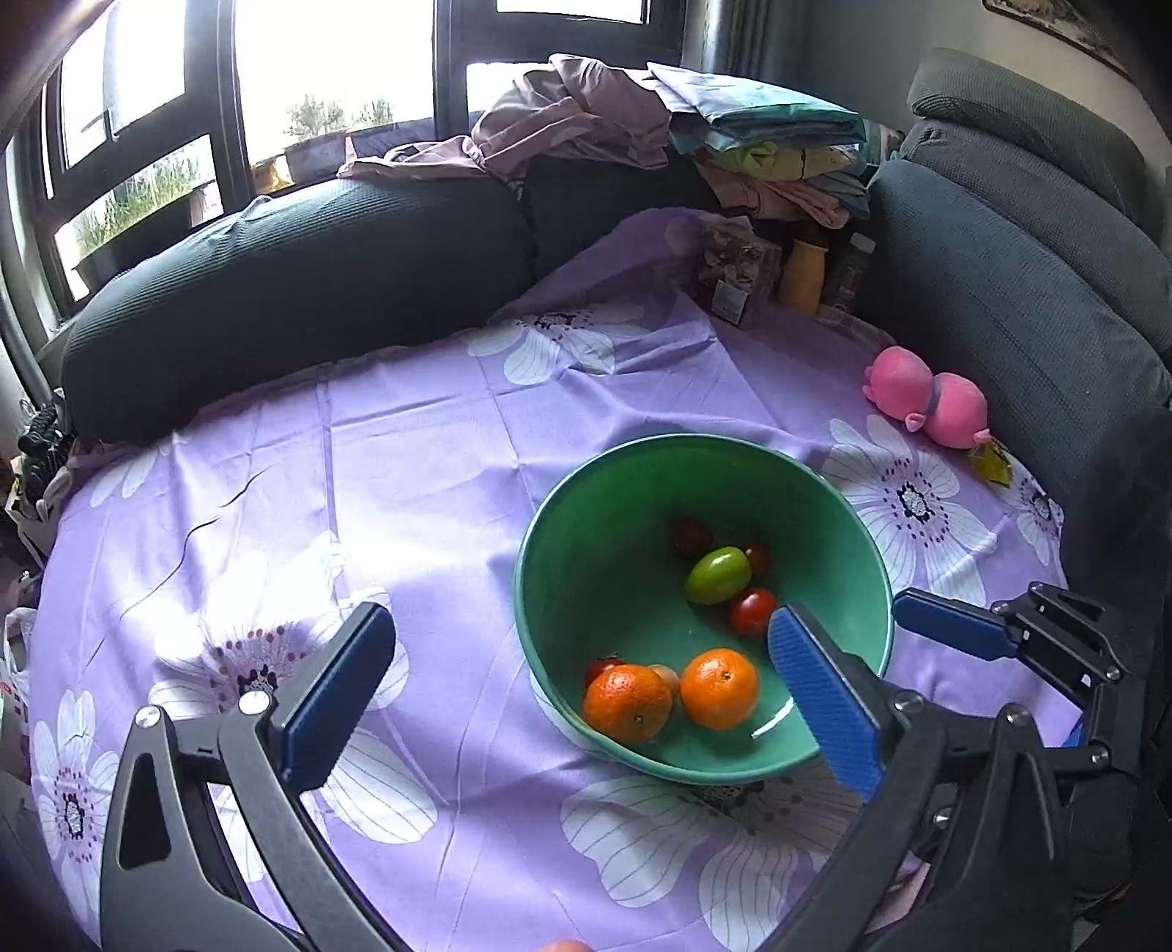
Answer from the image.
Input: closer to camera: the purple flowered cloth or the green bowl?
Output: the green bowl
Input: Please tell me the depth of the green fruit as seen from the camera.
Output: roughly 26.5 cm
Input: Using depth, how far is the green fruit @ (722,573) from the green bowl @ (600,576)?
Output: roughly 8.0 cm
Input: What's the span of the green fruit along its longest direction?
Output: roughly 4.6 cm
